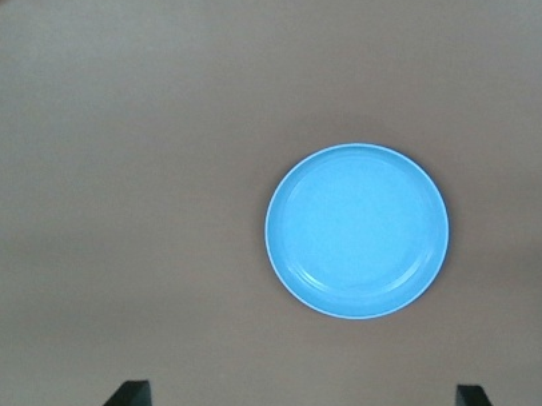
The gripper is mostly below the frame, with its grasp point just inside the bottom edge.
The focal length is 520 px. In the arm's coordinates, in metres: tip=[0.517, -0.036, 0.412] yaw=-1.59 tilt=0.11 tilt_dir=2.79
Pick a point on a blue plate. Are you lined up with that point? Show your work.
Blue plate: at (358, 221)
Going straight down, the gripper lands at: (342, 181)
Gap right in the image ≈ 0.018 m
Gap up in the image ≈ -0.044 m
Image right, in the arm's axes = (cos(yaw), sin(yaw)) = (cos(-1.59), sin(-1.59)) = (-0.019, -1.000)
Image up, in the arm's axes = (-sin(yaw), cos(yaw)) = (1.000, -0.019)
Move = gap right × image right + gap up × image up = 0.018 × (-0.019, -1.000) + (-0.044) × (1.000, -0.019) = (-0.044, -0.017) m
Goal = tip + move = (0.517, -0.036) + (-0.044, -0.017) = (0.473, -0.053) m
Length of the move = √((-0.044)² + (-0.017)²) = 0.047 m
Lined up (within 0.02 m)? 0.047 ≥ 0.02, so no
